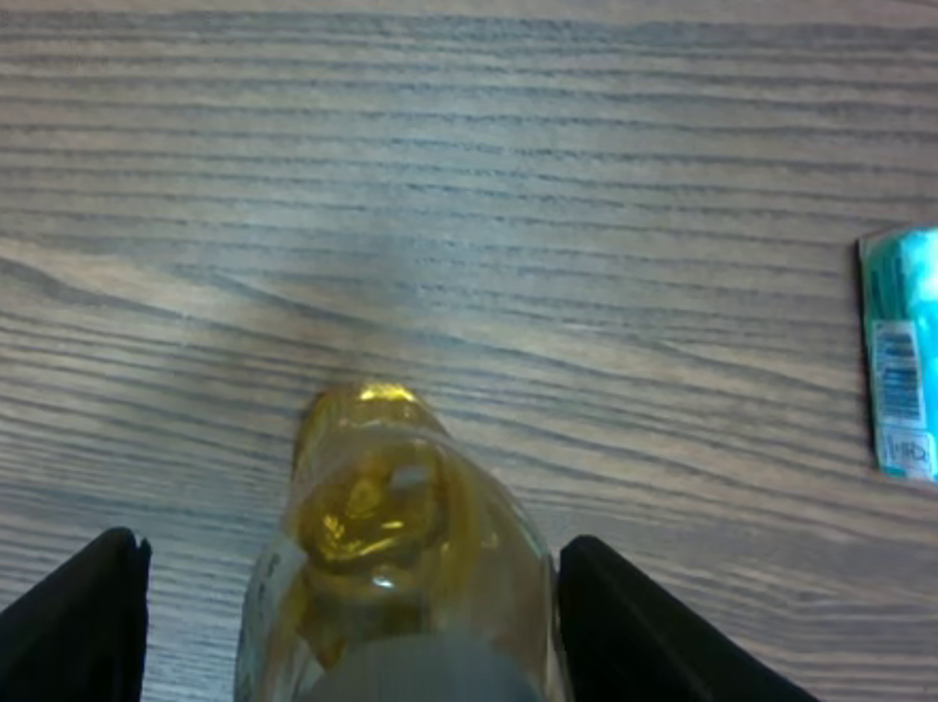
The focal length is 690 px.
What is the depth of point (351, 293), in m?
0.213
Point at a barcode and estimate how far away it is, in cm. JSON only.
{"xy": [894, 334], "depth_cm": 20.6}
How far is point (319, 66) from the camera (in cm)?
21.3
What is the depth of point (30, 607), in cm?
7.0
